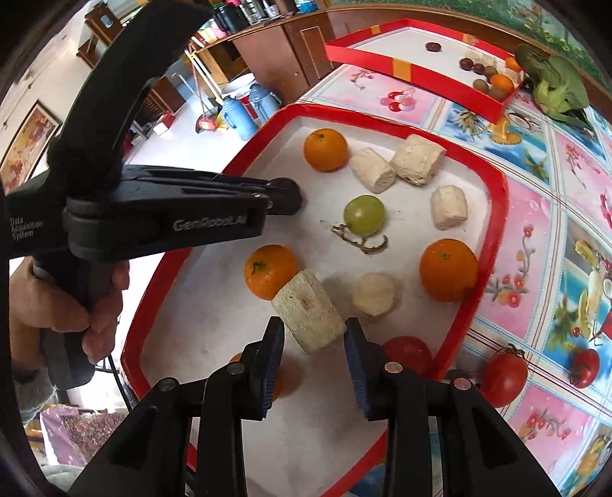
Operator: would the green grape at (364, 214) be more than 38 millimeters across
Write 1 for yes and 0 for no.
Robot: 0
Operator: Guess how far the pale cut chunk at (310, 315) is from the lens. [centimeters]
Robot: 10.7 centimeters.
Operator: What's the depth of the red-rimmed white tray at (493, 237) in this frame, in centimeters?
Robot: 11.5 centimeters from the camera.
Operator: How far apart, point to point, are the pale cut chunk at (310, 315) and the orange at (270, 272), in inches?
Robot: Roughly 1.7 inches in a straight line.
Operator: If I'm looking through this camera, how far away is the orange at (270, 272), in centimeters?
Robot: Its depth is about 13.7 centimeters.
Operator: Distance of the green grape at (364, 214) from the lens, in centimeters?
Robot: Roughly 14.0 centimeters.
